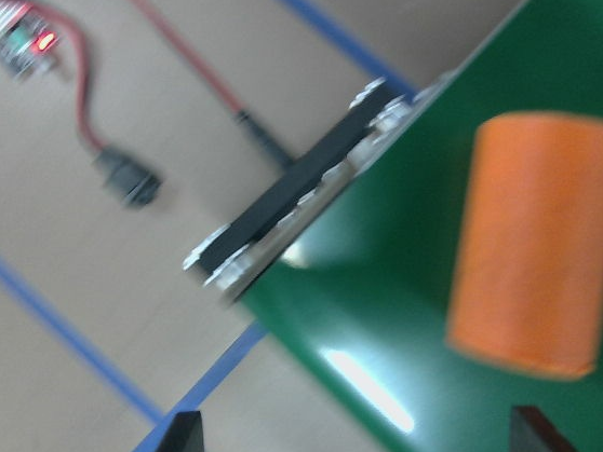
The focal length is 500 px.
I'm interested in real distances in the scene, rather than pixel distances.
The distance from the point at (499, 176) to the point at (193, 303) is 18.6 cm.
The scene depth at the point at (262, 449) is 28.9 cm.
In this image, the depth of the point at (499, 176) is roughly 18.7 cm.
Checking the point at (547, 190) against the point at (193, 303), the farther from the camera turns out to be the point at (193, 303).
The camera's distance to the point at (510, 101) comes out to 19.5 cm.
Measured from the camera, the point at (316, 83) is 27.9 cm away.
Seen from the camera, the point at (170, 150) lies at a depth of 29.4 cm.
